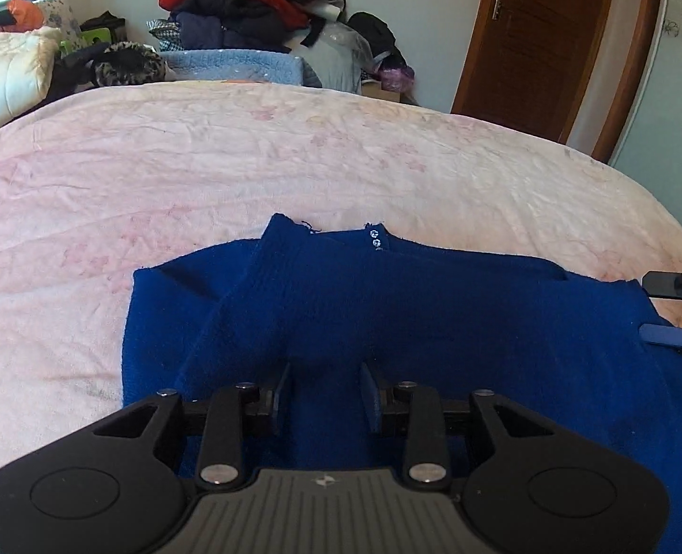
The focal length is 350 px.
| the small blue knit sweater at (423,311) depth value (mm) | 185 |
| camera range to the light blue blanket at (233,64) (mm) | 657 |
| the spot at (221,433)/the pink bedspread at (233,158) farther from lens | pink bedspread at (233,158) |
